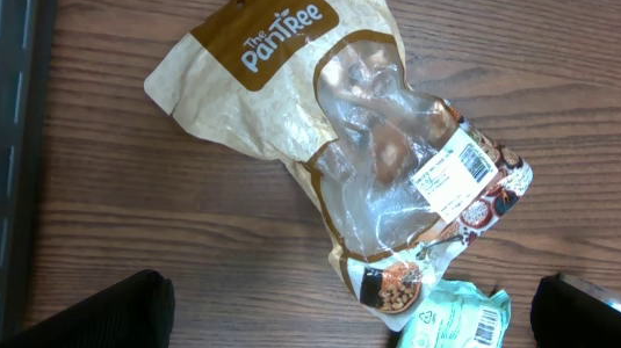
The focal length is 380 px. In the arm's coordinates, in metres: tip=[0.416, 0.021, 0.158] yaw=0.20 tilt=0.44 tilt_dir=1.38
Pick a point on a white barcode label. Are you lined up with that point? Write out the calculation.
White barcode label: pixel (453, 178)
Where the gripper would land: (305, 197)
Error right in the picture ≈ 0.088 m
Error up in the picture ≈ 0.016 m
Picture right, in the arm's axes = (cos(yaw), sin(yaw)) = (cos(0.20), sin(0.20)) = (0.980, 0.199)
Picture up, in the arm's axes = (-sin(yaw), cos(yaw)) = (-0.199, 0.980)
Move = error right × picture right + error up × picture up = 0.088 × (0.980, 0.199) + 0.016 × (-0.199, 0.980) = (0.083, 0.033) m
Target = tip + move = (0.416, 0.021) + (0.083, 0.033) = (0.499, 0.054) m
Length of the move = √(0.083² + 0.033²) = 0.089 m
Lined up (within 0.02 m)? 0.089 ≥ 0.02, so no
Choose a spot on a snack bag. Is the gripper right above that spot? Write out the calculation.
Snack bag: pixel (276, 82)
Where the gripper would land: (305, 197)
Error right in the picture ≈ -0.018 m
Error up in the picture ≈ 0.069 m
Picture right, in the arm's axes = (cos(yaw), sin(yaw)) = (cos(0.20), sin(0.20)) = (0.980, 0.199)
Picture up, in the arm's axes = (-sin(yaw), cos(yaw)) = (-0.199, 0.980)
Move = error right × picture right + error up × picture up = -0.018 × (0.980, 0.199) + 0.069 × (-0.199, 0.980) = (-0.031, 0.064) m
Target = tip + move = (0.416, 0.021) + (-0.031, 0.064) = (0.385, 0.085) m
Length of the move = √((-0.031)² + 0.064²) = 0.071 m
Lined up (within 0.02 m)? 0.071 ≥ 0.02, so no
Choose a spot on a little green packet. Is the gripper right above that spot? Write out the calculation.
Little green packet: pixel (455, 328)
Where the gripper would land: (305, 197)
Error right in the picture ≈ 0.101 m
Error up in the picture ≈ -0.090 m
Picture right, in the arm's axes = (cos(yaw), sin(yaw)) = (cos(0.20), sin(0.20)) = (0.980, 0.199)
Picture up, in the arm's axes = (-sin(yaw), cos(yaw)) = (-0.199, 0.980)
Move = error right × picture right + error up × picture up = 0.101 × (0.980, 0.199) + (-0.090) × (-0.199, 0.980) = (0.117, -0.068) m
Target = tip + move = (0.416, 0.021) + (0.117, -0.068) = (0.533, -0.047) m
Length of the move = √(0.117² + (-0.068)²) = 0.135 m
Lined up (within 0.02 m)? 0.135 ≥ 0.02, so no
